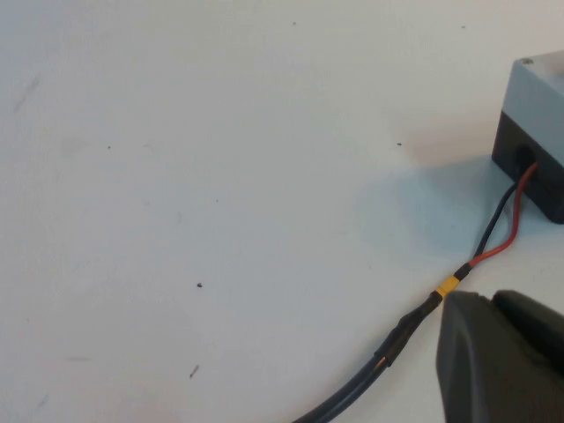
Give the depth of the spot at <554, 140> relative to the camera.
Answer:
Around 27.7 centimeters
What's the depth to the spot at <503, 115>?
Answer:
Around 31.6 centimeters
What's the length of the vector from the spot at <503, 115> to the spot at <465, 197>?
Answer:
Around 5.3 centimeters
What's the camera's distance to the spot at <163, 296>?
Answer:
Around 29.1 centimeters
